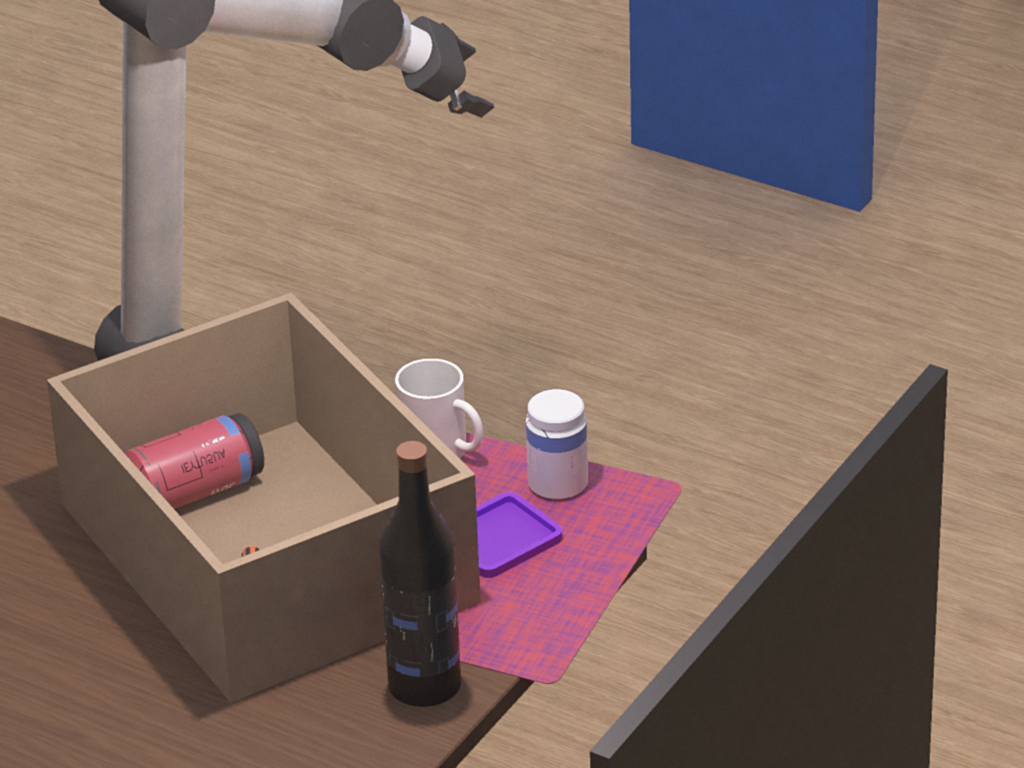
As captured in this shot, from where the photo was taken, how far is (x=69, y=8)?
662.1cm

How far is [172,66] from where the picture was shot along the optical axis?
158.79 inches

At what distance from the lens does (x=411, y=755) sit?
3.842m

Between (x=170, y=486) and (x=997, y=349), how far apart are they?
76.12 inches

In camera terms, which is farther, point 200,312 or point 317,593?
point 200,312

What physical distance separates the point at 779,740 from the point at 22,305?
2480mm

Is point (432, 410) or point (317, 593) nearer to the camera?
point (317, 593)

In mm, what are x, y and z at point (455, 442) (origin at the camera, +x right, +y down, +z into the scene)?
(-63, 65, 4223)

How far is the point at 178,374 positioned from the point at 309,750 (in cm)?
52.6

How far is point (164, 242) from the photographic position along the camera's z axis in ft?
13.586

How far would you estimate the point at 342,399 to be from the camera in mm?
4161

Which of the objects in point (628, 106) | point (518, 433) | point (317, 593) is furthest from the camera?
point (628, 106)

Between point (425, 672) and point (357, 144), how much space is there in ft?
8.072

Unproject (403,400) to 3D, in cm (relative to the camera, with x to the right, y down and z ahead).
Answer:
(-12.0, 1.8, 419.2)

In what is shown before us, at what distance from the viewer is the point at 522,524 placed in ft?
13.574

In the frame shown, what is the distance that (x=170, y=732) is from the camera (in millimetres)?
3881

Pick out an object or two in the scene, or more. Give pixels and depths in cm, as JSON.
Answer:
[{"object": "jar", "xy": [201, 459], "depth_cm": 414.3}, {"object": "mug", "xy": [439, 402], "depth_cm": 418.0}]

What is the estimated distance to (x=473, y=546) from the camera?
157.02 inches
